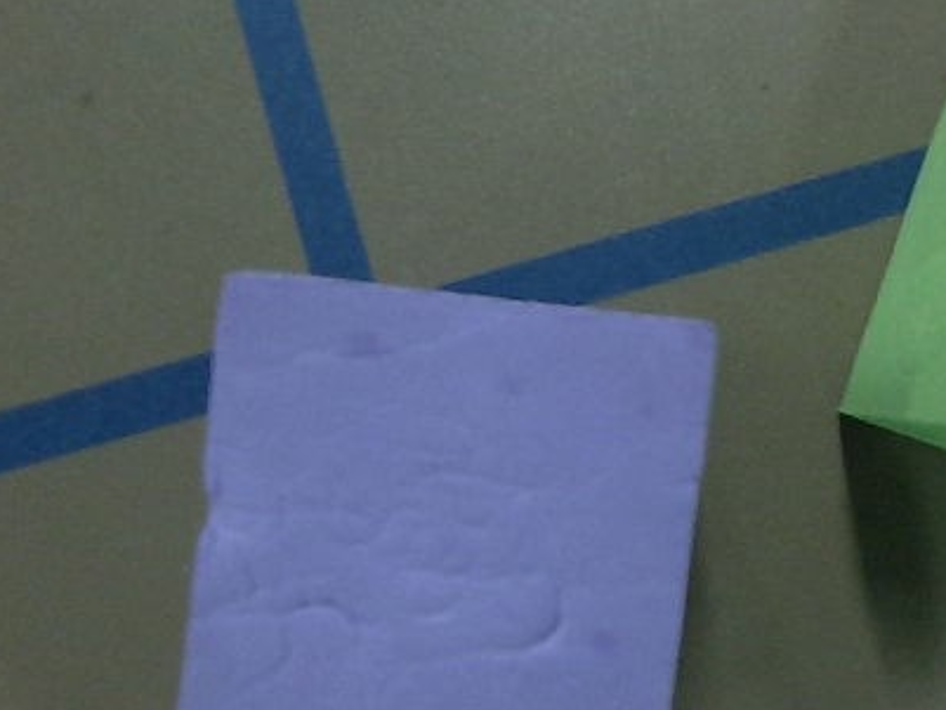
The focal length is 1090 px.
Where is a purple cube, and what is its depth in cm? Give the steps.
Pixel: (456, 477)
Edge pixels: (207, 525), (686, 578)
Size in pixels = sqrt((686 - 207)**2 + (578 - 525)**2) = 482 px
Actual size ~ 5.7 cm
Distance from the camera = focal length * actual size / size in pixels = 1090 * 5.7 / 482 = 12.9 cm
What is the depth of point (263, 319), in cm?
12.8
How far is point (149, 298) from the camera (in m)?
0.185
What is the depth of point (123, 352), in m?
0.185
